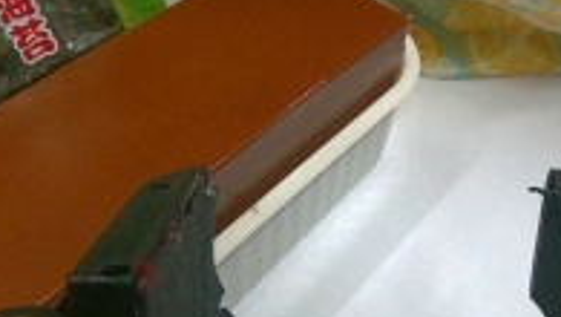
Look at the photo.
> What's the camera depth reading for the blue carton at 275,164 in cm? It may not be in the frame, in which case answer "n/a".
n/a
> How far away does the point at 510,44 sit from the point where this was shot in cm?
23
> In three-dimensional space, how far apart are the point at 315,188 and the point at 243,289 in cm?
3
> At which pixel can you see the brown box, and how far away, in cm? It may not be in the frame, in which case answer "n/a".
27,197, 12 centimetres
